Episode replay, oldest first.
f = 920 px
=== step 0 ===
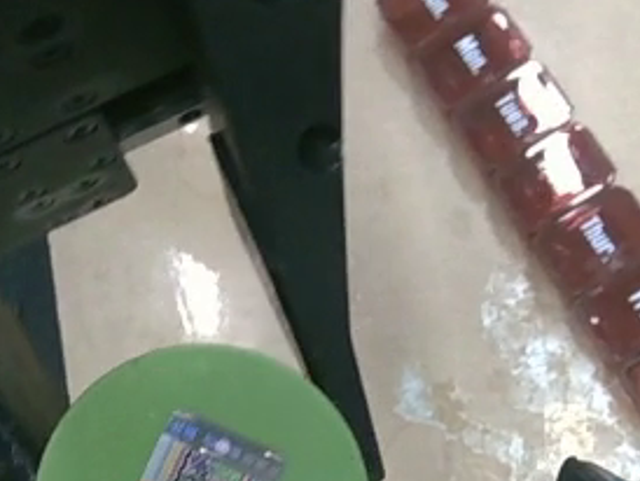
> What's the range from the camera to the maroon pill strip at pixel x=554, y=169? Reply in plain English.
Close to 348 millimetres.
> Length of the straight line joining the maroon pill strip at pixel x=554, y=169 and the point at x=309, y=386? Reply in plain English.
The distance is about 235 millimetres.
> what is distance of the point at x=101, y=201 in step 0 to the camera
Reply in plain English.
Approximately 203 millimetres.
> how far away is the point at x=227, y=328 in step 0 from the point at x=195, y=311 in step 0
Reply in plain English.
About 16 millimetres.
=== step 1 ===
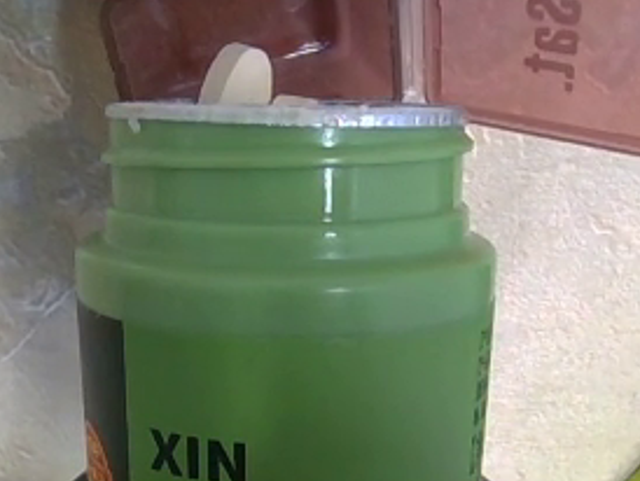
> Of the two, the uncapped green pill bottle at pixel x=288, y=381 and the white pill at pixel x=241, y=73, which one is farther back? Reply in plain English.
The white pill is farther.
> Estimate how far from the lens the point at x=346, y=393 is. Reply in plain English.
Roughly 87 millimetres from the viewpoint.
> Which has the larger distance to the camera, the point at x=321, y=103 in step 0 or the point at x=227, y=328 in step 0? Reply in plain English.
The point at x=227, y=328 in step 0, by depth.
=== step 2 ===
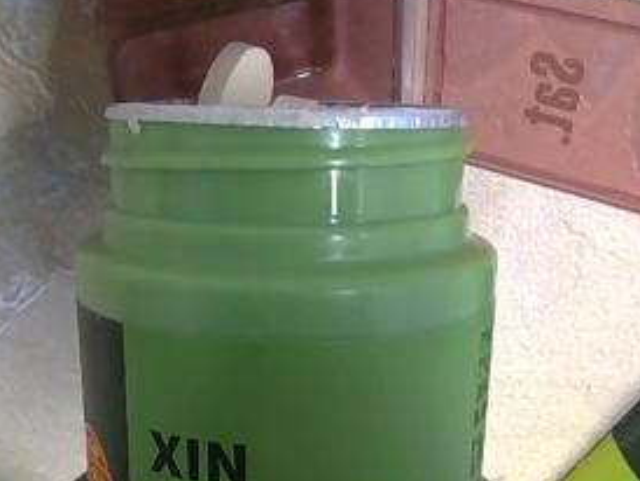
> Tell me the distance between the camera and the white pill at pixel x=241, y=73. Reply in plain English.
It's 111 millimetres away.
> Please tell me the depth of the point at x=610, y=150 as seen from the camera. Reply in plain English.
Around 119 millimetres.
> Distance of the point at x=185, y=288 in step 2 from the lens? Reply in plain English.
The point at x=185, y=288 in step 2 sits about 86 millimetres away.
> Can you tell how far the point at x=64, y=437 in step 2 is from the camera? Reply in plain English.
Roughly 179 millimetres.
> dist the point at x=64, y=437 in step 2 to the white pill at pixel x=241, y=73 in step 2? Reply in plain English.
Looks like 99 millimetres.
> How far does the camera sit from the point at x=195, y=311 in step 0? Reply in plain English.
It's 377 millimetres away.
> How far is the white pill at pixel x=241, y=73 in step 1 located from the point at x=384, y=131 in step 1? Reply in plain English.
They're about 27 millimetres apart.
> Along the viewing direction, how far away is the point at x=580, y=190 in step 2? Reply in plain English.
125 millimetres.
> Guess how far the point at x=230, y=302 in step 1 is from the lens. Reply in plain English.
It's about 85 millimetres away.
